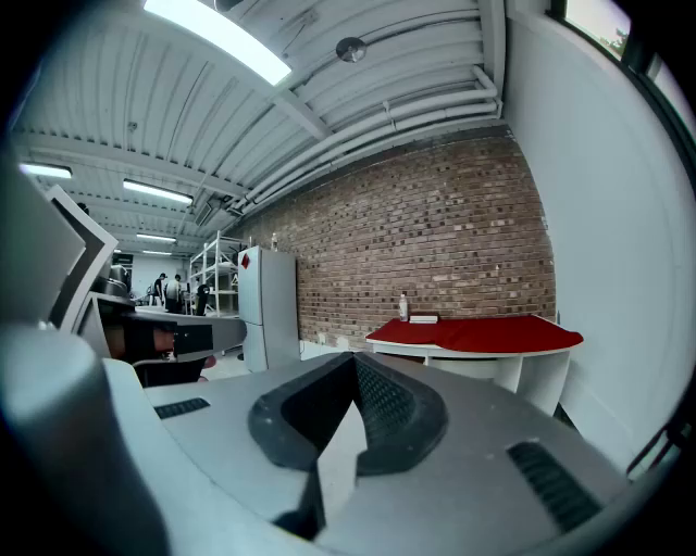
how far away is point [444, 134] from the camera in this shot Answer: Roughly 1.2 m.
how far away is point [436, 227] from the camera in this shot Answer: Roughly 1.3 m.
how far away is point [308, 124] from the camera in this shot Answer: Roughly 1.3 m.
